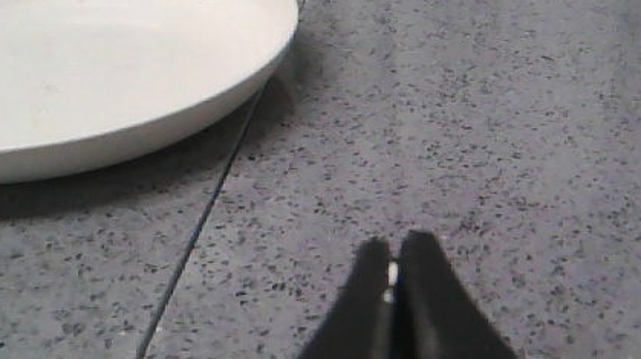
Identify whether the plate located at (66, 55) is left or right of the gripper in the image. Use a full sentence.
The plate located at (66, 55) is positioned to the gripper's left.

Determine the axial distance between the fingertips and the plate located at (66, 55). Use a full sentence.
The plate located at (66, 55) lies ahead of the gripper tips, along the gripper axis, by 21.1 centimetres.

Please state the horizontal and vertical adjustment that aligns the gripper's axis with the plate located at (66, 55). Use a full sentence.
To line the gripper up with the plate located at (66, 55) in its own frame, it should move 14.5 centimetres left and 3.1 centimetres down.

